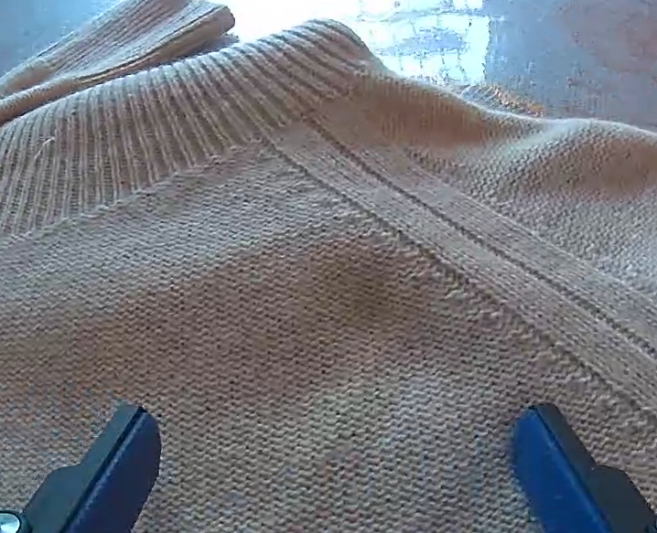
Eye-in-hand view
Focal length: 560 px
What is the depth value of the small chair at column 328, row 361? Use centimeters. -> no small chair in view
